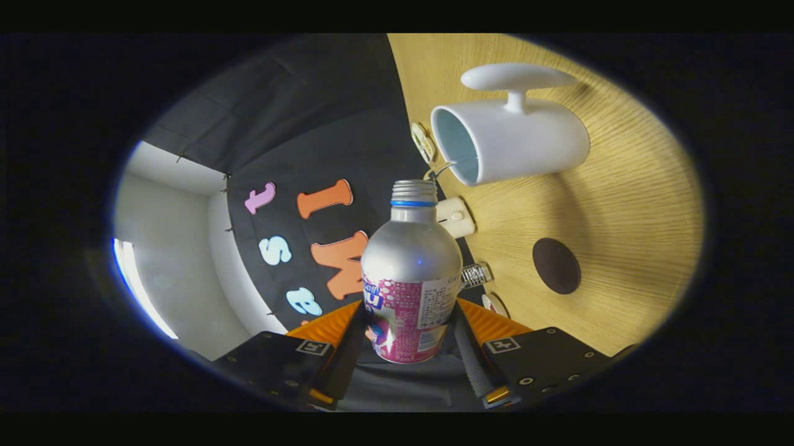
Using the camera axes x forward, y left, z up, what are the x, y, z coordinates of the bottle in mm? (101, -4, -28)
